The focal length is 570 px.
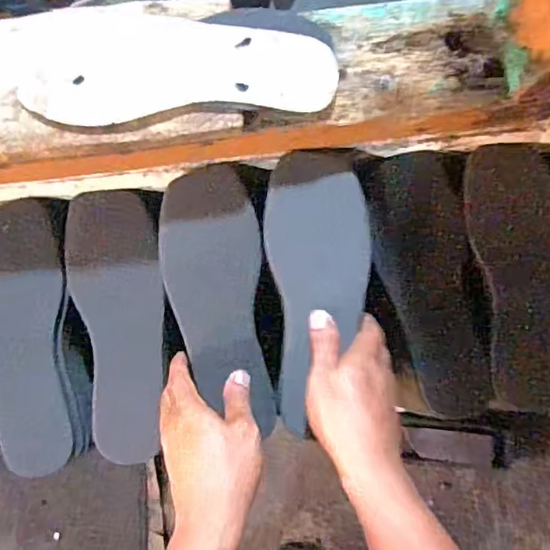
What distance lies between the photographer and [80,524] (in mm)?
1016

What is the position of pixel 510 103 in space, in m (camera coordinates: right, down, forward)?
(0.195, -0.144, 0.489)

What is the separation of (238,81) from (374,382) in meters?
0.259

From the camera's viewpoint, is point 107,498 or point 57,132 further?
point 107,498

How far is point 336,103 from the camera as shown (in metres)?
0.476

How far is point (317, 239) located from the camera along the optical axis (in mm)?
512

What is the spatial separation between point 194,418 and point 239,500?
0.068 m

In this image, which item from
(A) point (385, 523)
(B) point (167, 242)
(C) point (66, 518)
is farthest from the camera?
(C) point (66, 518)

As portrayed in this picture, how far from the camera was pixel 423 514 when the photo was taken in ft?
1.279

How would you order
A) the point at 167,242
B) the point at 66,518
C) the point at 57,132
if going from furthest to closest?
the point at 66,518, the point at 167,242, the point at 57,132

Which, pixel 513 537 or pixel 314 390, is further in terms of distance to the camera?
pixel 513 537

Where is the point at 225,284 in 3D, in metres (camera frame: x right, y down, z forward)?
(-0.046, 0.008, 0.518)

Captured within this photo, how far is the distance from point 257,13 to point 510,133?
0.841 feet

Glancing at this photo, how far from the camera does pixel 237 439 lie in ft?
1.419

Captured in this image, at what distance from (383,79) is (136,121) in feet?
0.694

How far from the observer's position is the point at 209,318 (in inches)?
20.25

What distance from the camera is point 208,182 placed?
51.5 centimetres

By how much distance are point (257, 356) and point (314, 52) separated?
263 millimetres

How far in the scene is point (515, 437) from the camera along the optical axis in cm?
105.6

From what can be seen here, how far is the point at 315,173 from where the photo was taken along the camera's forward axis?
0.509m

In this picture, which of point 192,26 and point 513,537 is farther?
point 513,537

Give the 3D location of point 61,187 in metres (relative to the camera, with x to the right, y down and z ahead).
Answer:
(-0.202, -0.083, 0.523)

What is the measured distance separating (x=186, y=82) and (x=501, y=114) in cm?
27.9
